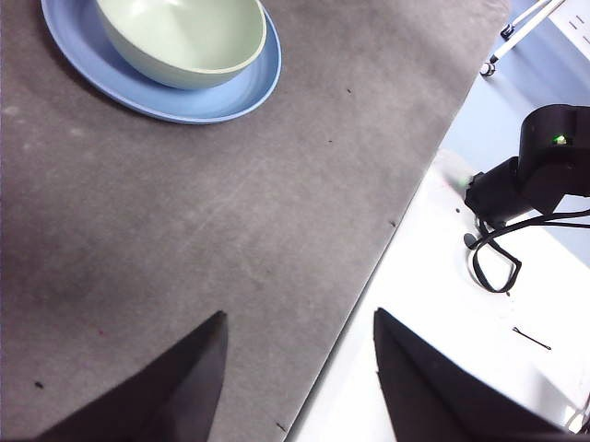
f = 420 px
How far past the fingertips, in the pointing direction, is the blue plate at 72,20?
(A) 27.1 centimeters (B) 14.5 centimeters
(A) 27.1 centimeters
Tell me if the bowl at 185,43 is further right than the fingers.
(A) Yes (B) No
(B) No
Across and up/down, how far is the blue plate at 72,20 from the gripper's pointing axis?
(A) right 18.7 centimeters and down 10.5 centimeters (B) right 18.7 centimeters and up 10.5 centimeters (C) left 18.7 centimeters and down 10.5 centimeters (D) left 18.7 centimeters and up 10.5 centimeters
(D) left 18.7 centimeters and up 10.5 centimeters
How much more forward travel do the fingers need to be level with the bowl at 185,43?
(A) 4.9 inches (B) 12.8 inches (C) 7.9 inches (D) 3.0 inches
(B) 12.8 inches
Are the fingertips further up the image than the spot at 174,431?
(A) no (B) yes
(B) yes
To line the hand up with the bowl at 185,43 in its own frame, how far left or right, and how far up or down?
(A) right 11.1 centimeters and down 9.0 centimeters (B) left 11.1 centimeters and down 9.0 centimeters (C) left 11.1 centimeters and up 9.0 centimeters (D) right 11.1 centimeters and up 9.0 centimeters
(C) left 11.1 centimeters and up 9.0 centimeters
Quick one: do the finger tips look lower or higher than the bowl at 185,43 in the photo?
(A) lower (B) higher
(A) lower
